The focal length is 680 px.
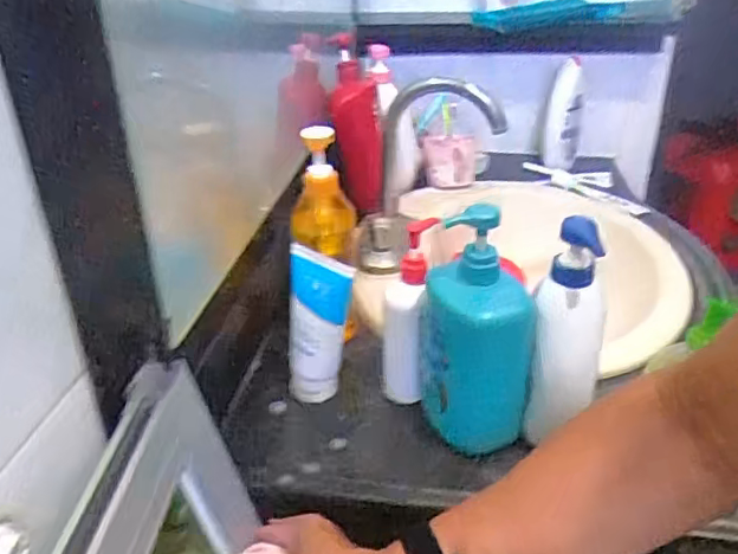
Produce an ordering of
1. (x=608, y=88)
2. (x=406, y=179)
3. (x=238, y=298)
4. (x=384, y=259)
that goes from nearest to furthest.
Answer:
(x=238, y=298) → (x=384, y=259) → (x=406, y=179) → (x=608, y=88)

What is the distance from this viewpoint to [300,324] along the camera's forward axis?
0.673 metres

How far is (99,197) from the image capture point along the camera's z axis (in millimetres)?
467

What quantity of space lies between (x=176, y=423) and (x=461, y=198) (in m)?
0.739

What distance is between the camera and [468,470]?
0.627 meters

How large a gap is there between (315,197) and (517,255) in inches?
21.08

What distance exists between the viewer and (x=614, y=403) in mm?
412

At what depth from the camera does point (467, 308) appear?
0.565m

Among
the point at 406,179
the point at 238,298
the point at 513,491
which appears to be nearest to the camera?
the point at 513,491

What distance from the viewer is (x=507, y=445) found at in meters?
0.633

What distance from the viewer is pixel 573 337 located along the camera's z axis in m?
0.588

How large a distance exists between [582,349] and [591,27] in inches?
30.83

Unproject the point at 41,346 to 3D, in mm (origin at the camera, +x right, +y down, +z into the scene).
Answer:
(-205, 43, 425)

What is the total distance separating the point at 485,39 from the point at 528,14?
0.080 m

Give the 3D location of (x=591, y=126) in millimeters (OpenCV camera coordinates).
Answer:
(416, -281, 1265)

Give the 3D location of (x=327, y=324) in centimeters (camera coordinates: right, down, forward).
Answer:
(-4.1, 4.7, 65.9)

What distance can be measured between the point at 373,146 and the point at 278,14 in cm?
47.3

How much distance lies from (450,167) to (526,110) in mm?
243

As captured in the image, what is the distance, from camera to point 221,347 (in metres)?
0.736

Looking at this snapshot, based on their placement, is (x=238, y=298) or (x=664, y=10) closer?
(x=238, y=298)

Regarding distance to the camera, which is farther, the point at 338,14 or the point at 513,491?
the point at 338,14

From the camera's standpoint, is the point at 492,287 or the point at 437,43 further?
the point at 437,43

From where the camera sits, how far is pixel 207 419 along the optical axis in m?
0.507
